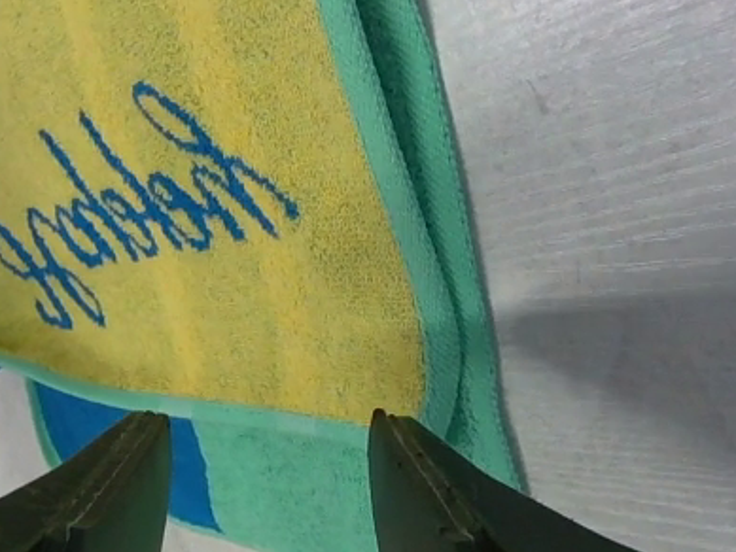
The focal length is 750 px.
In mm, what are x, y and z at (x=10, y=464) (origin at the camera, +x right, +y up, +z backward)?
(-215, -113, -419)

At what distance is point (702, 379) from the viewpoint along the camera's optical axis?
0.142m

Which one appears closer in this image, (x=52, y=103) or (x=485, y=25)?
(x=485, y=25)

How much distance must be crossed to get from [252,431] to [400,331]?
3.03 inches

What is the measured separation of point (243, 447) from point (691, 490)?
13.4 centimetres

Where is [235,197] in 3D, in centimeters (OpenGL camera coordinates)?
(-3.5, 2.0, -19.5)

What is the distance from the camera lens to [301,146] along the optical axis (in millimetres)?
178

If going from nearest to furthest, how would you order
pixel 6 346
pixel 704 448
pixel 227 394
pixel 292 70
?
pixel 704 448 → pixel 292 70 → pixel 227 394 → pixel 6 346

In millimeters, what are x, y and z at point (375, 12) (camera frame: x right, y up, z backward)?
(1, 54, -157)

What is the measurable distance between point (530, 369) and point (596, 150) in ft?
0.161

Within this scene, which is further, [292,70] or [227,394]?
[227,394]

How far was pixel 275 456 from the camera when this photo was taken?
22.5 cm

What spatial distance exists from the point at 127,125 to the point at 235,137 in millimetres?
43

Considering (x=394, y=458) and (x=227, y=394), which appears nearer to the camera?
(x=394, y=458)

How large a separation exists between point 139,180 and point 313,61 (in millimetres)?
76

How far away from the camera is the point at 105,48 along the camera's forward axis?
0.207m

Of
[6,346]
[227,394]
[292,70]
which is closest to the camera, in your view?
[292,70]

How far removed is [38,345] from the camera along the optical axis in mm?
295

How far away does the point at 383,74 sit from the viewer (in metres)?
0.161

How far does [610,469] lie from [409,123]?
84 millimetres

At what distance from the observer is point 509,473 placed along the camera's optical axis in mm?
175

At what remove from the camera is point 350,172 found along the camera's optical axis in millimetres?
172

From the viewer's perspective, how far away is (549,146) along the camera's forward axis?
14.7cm
